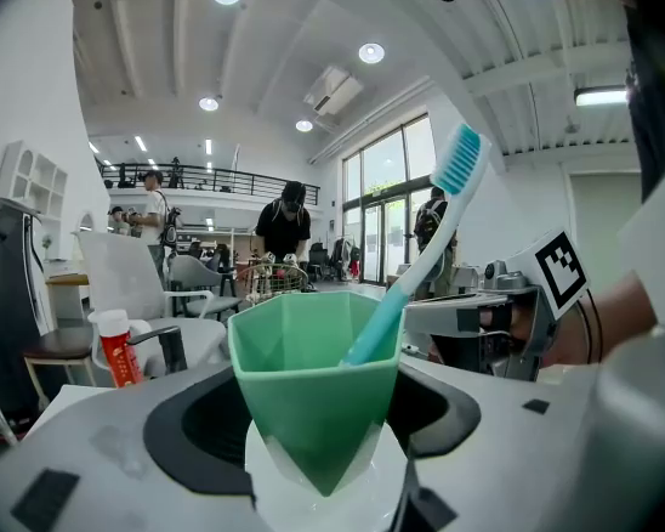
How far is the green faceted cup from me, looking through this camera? 0.2 ft.
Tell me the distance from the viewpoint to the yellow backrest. Not in this picture.
